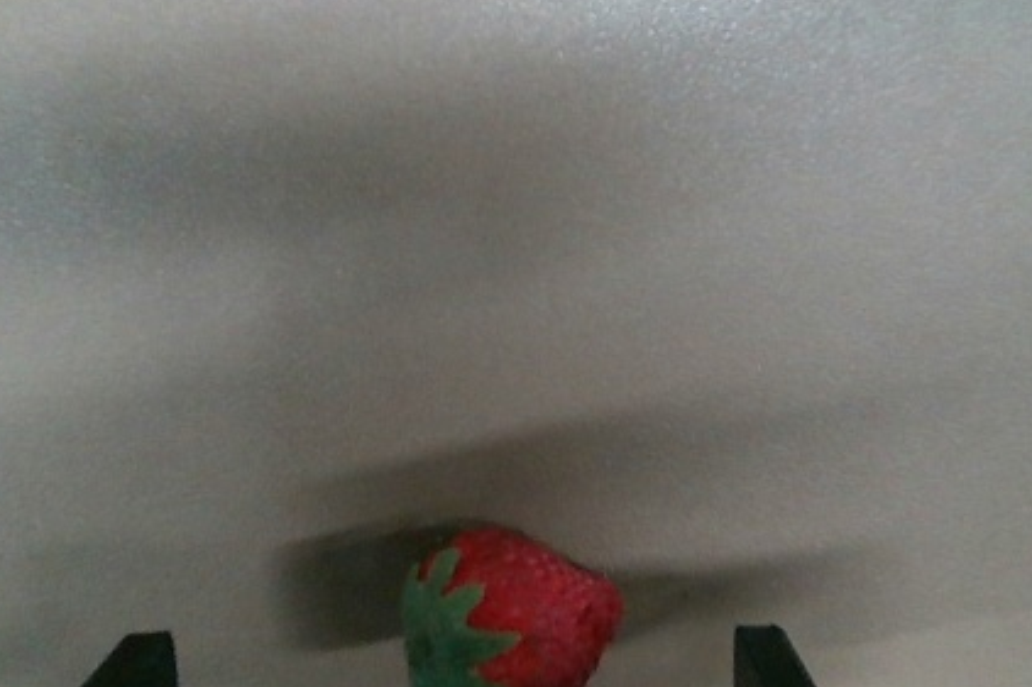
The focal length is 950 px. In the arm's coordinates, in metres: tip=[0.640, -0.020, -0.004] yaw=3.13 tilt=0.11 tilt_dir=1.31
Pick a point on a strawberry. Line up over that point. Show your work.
Strawberry: at (509, 627)
Spot straight below the gripper: (457, 644)
Error right in the image ≈ 0.010 m
Error up in the image ≈ 0.016 m
Image right, in the arm's axes = (cos(yaw), sin(yaw)) = (cos(3.13), sin(3.13)) = (-1.000, 0.012)
Image up, in the arm's axes = (-sin(yaw), cos(yaw)) = (-0.012, -1.000)
Move = error right * image right + error up * image up = 0.010 * (-1.000, 0.012) + 0.016 * (-0.012, -1.000) = (-0.010, -0.016) m
Goal = tip + move = (0.640, -0.020) + (-0.010, -0.016) = (0.630, -0.036) m
Distance to move = sqrt((-0.010)^2 + (-0.016)^2) = 0.019 m
Lined up to begin with (within 0.02 m)? 0.019 < 0.02, so yes
